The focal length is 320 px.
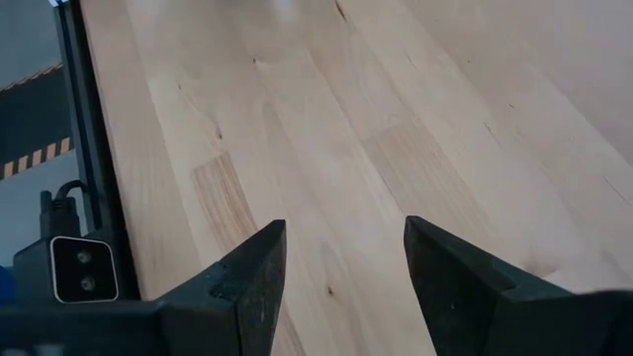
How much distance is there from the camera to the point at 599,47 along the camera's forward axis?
23.0 centimetres

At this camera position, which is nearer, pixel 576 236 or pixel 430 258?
pixel 430 258

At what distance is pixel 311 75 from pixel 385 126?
0.076 metres

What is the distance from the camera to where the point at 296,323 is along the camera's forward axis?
0.662 feet

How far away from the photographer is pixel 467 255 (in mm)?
76

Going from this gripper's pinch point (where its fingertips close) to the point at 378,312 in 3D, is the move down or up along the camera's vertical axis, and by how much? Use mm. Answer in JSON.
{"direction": "down", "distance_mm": 64}

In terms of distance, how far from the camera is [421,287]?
93 millimetres

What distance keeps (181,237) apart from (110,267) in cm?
4.8

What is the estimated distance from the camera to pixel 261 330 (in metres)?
0.072

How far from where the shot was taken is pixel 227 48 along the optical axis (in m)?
0.287

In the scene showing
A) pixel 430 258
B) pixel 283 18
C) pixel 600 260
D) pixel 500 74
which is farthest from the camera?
pixel 283 18

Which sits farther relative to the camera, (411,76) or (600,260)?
(411,76)

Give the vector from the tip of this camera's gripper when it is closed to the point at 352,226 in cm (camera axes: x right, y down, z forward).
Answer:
(1.4, 1.4, 10.7)

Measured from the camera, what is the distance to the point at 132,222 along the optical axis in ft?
0.805

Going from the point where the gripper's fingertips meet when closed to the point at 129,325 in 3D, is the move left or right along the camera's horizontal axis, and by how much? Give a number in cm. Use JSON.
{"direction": "left", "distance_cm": 3.1}

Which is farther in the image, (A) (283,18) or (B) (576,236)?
(A) (283,18)

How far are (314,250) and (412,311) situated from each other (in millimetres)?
72

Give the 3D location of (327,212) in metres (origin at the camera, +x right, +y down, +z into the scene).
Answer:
(0.008, 0.023, 0.223)

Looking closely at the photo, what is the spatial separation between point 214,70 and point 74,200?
149mm

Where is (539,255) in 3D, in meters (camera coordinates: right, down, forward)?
(0.135, 0.046, 0.192)

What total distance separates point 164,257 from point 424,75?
237mm

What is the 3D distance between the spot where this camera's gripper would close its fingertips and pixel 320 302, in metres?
0.112

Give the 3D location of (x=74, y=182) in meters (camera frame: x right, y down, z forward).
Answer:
(-0.199, 0.003, 0.262)

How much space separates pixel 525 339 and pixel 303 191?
18.3 centimetres

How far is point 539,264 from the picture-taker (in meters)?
0.191

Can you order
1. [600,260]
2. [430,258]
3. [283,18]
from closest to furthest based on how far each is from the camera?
[430,258], [600,260], [283,18]

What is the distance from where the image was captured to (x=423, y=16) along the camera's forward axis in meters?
0.265
